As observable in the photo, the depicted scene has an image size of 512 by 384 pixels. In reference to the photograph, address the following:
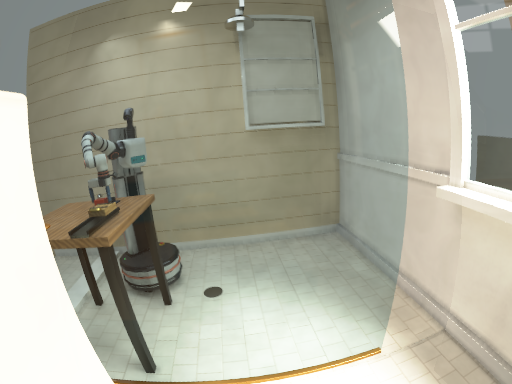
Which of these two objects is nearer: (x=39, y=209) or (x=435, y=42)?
(x=39, y=209)

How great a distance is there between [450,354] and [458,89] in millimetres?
1315

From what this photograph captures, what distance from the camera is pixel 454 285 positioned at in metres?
1.087

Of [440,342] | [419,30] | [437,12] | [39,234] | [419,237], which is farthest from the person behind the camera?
[419,237]

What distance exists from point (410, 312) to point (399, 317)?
0.092 metres

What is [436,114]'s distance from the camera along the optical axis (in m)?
1.166

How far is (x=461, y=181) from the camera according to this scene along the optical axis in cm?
100.2

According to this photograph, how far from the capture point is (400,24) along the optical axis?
1256 millimetres

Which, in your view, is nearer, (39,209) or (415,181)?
(39,209)

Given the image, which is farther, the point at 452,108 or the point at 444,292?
the point at 444,292

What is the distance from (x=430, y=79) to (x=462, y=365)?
1.521 m

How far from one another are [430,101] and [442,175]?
42.3cm

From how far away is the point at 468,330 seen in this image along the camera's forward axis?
36.22 inches

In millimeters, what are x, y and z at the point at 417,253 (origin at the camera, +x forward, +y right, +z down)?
(1437, 1037, 395)

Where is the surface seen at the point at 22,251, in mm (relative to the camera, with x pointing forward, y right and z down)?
(36, -46, 12)

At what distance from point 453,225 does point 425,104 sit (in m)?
0.698

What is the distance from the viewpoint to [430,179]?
1261 millimetres

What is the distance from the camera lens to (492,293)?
81.2 cm

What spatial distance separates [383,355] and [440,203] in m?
0.869

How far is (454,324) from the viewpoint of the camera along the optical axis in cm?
101.0

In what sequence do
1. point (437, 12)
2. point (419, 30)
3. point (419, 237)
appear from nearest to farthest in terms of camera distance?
point (437, 12)
point (419, 30)
point (419, 237)

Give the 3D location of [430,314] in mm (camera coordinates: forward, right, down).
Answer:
(1225, 1056, 741)

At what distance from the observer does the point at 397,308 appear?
4.485 feet
